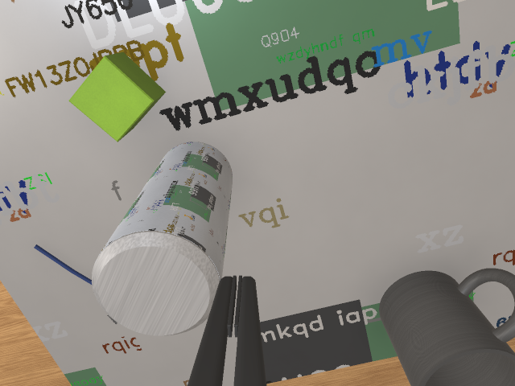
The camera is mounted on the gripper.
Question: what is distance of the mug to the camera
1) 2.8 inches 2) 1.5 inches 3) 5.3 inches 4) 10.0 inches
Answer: 4

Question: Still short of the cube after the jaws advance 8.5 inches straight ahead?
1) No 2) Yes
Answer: 1

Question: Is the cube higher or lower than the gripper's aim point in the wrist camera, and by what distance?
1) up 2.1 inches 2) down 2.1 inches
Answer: 1

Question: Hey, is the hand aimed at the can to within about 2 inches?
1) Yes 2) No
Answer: 1

